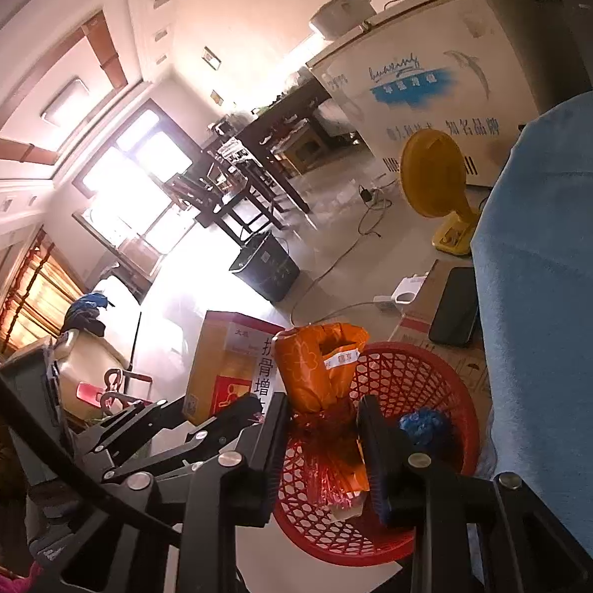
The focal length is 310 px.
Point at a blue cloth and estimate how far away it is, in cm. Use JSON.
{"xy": [579, 339], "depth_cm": 14.8}
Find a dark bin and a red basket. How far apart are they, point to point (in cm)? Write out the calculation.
Dark bin: pixel (264, 264), depth ≈ 148.5 cm
Red basket: pixel (408, 379), depth ≈ 32.4 cm
Offset in the image plane ≈ 49.2 cm
Depth offset = 148.5 - 32.4 = 116.1 cm
Straight-line distance = sqrt(offset in the image plane^2 + depth offset^2) = sqrt(49.2^2 + 116.1^2) = 126.1 cm
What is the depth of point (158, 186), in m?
4.546
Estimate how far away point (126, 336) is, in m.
3.166
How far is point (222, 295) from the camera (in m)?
2.257
